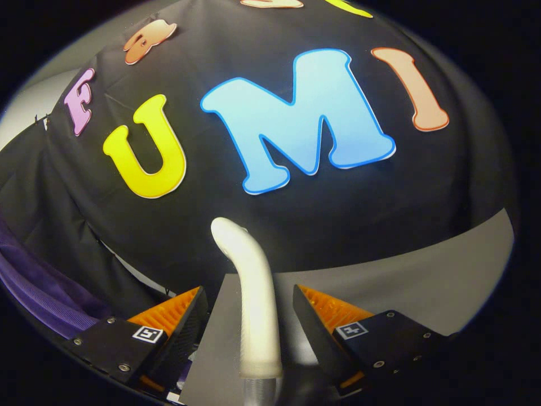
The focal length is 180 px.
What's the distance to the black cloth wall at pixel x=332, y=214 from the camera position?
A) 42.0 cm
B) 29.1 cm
A) 42.0 cm
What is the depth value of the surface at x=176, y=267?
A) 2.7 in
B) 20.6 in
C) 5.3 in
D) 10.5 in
B) 20.6 in
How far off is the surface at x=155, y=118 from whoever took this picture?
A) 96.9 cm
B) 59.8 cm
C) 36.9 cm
C) 36.9 cm
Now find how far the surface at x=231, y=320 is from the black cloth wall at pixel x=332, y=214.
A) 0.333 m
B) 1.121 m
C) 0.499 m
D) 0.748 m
A) 0.333 m
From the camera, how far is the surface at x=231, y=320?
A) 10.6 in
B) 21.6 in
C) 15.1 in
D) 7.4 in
D) 7.4 in
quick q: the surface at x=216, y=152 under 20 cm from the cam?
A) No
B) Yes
A) No
